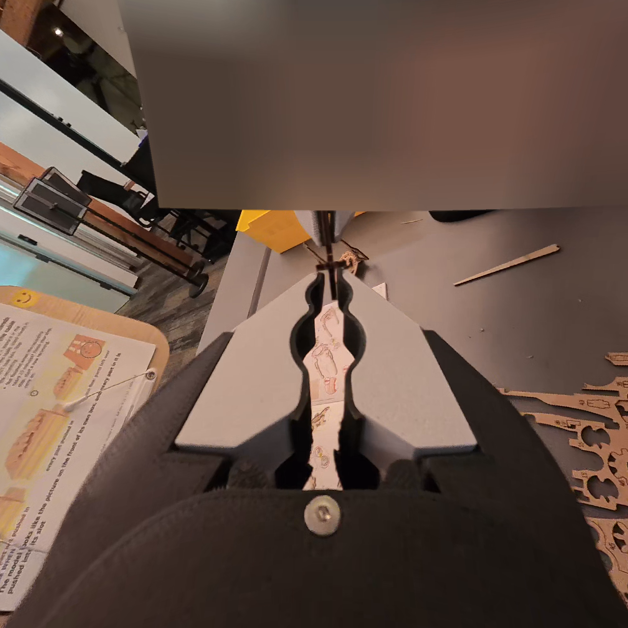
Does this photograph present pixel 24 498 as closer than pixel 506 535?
No

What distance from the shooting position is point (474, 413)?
0.07 meters

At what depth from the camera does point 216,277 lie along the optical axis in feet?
8.73

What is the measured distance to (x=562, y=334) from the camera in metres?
0.26

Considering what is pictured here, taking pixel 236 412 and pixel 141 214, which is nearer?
pixel 236 412

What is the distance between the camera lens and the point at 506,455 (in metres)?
0.06

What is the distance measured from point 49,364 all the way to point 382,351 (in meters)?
0.47

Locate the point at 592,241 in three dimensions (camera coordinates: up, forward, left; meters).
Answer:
(0.069, 0.275, -0.266)

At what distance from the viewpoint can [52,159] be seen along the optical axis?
4.26 m

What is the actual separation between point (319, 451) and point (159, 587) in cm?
33.4

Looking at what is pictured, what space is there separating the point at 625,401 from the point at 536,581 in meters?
0.27

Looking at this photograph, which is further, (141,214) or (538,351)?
(141,214)

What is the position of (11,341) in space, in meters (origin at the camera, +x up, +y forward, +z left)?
(-0.032, 0.398, 0.361)

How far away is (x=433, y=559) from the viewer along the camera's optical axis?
1.81 inches

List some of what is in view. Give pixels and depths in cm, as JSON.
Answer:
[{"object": "grey bench", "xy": [562, 310], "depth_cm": 26.8}]

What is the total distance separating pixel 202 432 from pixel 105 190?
3.46m

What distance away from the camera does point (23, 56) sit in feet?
14.02

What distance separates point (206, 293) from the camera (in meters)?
2.64
